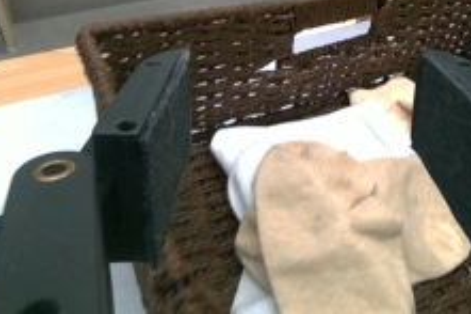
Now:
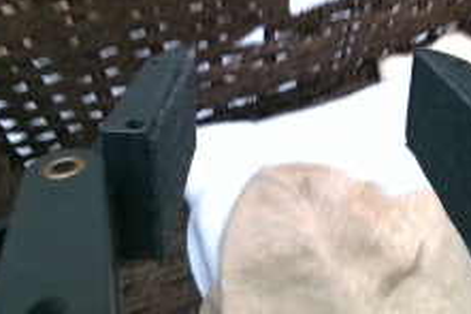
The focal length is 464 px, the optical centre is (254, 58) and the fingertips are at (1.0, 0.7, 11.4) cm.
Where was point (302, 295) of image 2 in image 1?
[305, 206]
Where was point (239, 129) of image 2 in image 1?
[256, 130]
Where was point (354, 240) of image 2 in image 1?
[336, 178]
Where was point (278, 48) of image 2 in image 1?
[284, 75]
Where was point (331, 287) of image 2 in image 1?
[322, 200]
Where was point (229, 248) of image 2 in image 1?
[259, 184]
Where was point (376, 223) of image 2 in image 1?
[348, 172]
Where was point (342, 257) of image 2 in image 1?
[329, 186]
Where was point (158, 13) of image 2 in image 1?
[215, 45]
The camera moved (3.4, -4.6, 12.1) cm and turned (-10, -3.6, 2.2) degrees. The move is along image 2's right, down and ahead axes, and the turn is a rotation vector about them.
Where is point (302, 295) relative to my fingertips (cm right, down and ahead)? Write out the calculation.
Match in image 1: (305, 206)
Lens distortion: small
With the camera's turn undone = (305, 206) rotated by (10, 3.6, -2.2) degrees = (336, 119)
Parallax in y = 119 - 295 = -176 px
Pixels from centre = 119 - 58 = 61 px
Depth = (focal length × move down - pixels from centre × move ahead) / parallax = (464 × (-4.6) - 61 × 12.1) / (-176) = (-2134.4 - 738.1) / (-176) = -2872.5 / (-176) = 16.3 cm
Right of the camera = (x - centre x) × depth / focal length = (302 - 254) × 16.3 / 464 = 1.7 cm
Down from the camera = (y - centre y) × depth / focal length = (295 - 58) × 16.3 / 464 = 8.3 cm
Offset = (right, down, depth) - fingertips = (1.7, 8.3, 16.3) - (1.0, 0.7, 11.4) = (0.7, 7.6, 4.9) cm
Between the fingers? no
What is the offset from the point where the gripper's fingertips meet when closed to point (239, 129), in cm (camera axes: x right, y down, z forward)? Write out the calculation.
Match in image 1: (256, 130)
Lens distortion: small
With the camera's turn undone = (256, 130) rotated by (10, 3.6, -2.2) degrees = (286, 48)
Parallax in y = 48 - 129 = -81 px
Pixels from centre = 48 - 58 = -10 px
Depth = (focal length × move down - pixels from centre × move ahead) / parallax = (464 × (-4.6) - (-10) × 12.1) / (-81) = (-2134.4 - (-121)) / (-81) = -2013.4 / (-81) = 24.9 cm
Right of the camera = (x - centre x) × depth / focal length = (239 - 254) × 24.9 / 464 = -0.8 cm
Down from the camera = (y - centre y) × depth / focal length = (129 - 58) × 24.9 / 464 = 3.8 cm
Offset = (right, down, depth) - fingertips = (-0.8, 3.8, 24.9) - (1.0, 0.7, 11.4) = (-1.8, 3.1, 13.5) cm
Between the fingers? no
